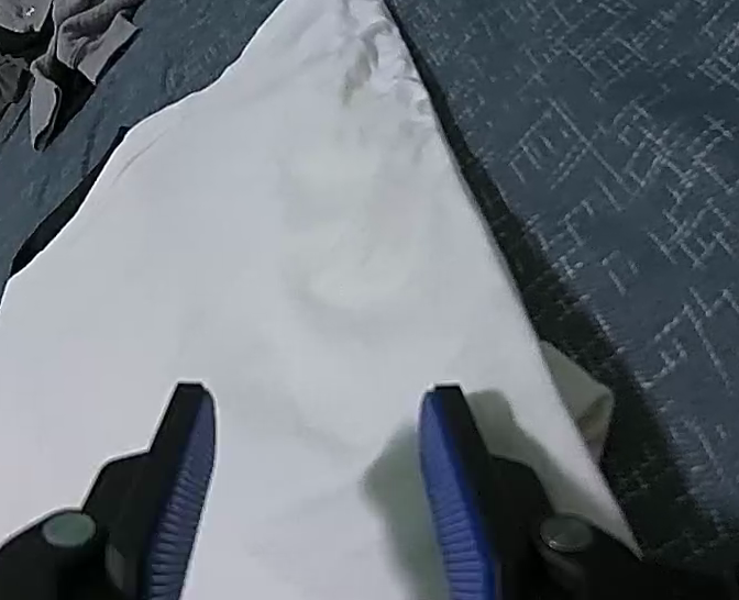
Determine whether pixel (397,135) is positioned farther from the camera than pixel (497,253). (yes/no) yes
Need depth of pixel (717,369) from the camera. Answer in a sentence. Pixel (717,369) lies at roughly 4.3 in from the camera.
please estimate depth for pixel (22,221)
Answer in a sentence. In this image, the depth of pixel (22,221) is roughly 24.1 in.
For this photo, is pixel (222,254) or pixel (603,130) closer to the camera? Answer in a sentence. Of the two, pixel (222,254) and pixel (603,130), the one nearest the camera is pixel (603,130).
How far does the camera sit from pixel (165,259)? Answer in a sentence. The estimated depth of pixel (165,259) from the camera is 11.3 in.
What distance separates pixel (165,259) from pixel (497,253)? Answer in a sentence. Measured point to point, pixel (165,259) and pixel (497,253) are 7.1 in apart.
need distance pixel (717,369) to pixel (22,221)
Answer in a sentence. The Euclidean distance from pixel (717,369) to pixel (22,221) measures 25.8 in.
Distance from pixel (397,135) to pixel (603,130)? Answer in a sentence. The Euclidean distance from pixel (603,130) to pixel (397,135) measures 2.9 in.
